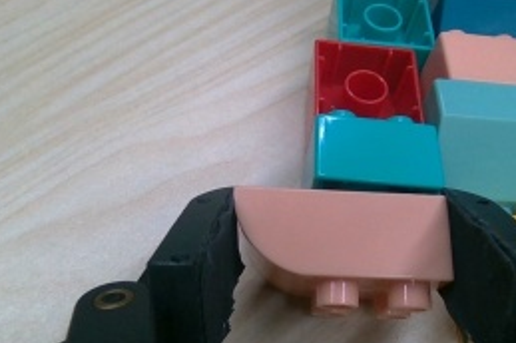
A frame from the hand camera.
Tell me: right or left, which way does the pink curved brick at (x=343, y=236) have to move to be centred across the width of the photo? left
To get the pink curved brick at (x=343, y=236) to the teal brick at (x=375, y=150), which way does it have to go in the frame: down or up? up
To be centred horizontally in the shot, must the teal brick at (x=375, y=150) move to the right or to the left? left
